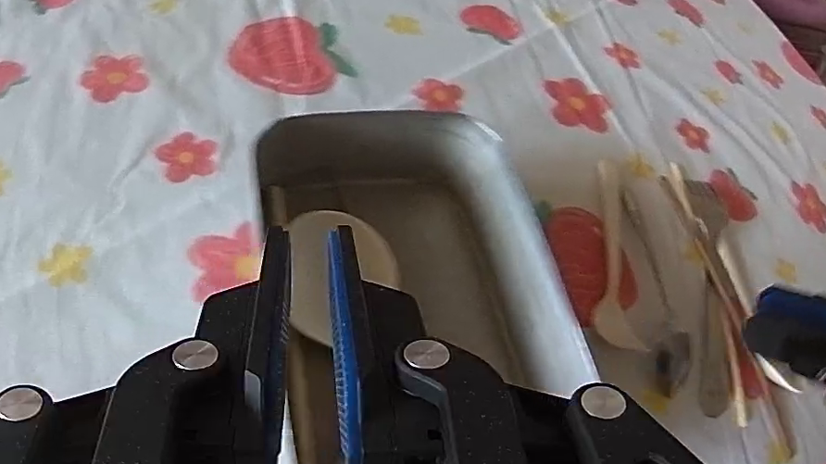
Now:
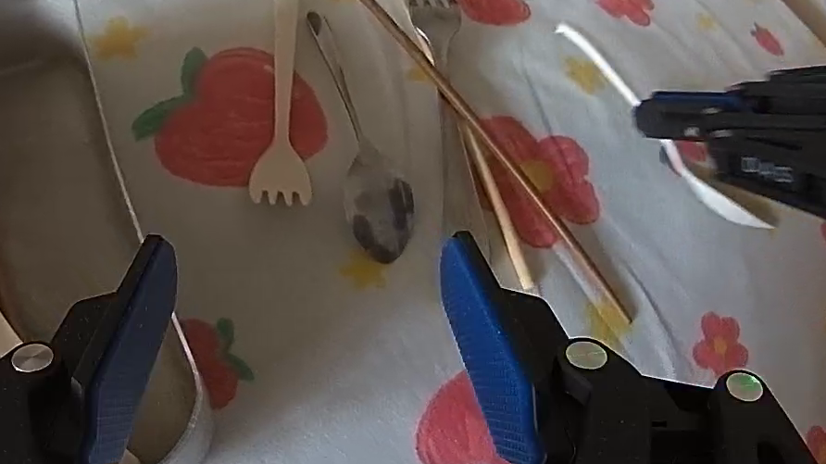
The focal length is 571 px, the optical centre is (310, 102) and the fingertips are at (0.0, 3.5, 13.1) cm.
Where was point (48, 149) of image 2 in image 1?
[432, 268]
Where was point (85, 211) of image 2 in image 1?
[468, 329]
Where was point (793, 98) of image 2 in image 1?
out of view
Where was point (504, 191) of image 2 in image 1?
[738, 355]
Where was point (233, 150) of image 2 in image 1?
[577, 295]
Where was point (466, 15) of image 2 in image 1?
[719, 208]
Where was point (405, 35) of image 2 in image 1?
[692, 223]
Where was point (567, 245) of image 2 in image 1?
[767, 399]
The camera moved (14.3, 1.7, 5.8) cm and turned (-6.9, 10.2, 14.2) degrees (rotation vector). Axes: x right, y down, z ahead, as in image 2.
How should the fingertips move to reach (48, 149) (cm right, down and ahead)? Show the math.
Match in image 1: (432, 268)
Lens distortion: too large to triangulate
Estimated depth ≈ 23.3 cm
Right of the camera ≈ -11.6 cm
Down from the camera ≈ 2.1 cm
Offset = (right, down, depth) - fingertips = (-11.6, 2.1, 23.3) - (0.0, 3.5, 13.1) = (-11.6, -1.4, 10.2) cm
Between the fingers? no
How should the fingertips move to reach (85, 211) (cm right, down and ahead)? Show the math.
Match in image 1: (468, 329)
Lens distortion: too large to triangulate
Estimated depth ≈ 21.6 cm
Right of the camera ≈ -9.1 cm
Down from the camera ≈ 4.4 cm
Offset = (right, down, depth) - fingertips = (-9.1, 4.4, 21.6) - (0.0, 3.5, 13.1) = (-9.1, 0.9, 8.5) cm
Between the fingers? no
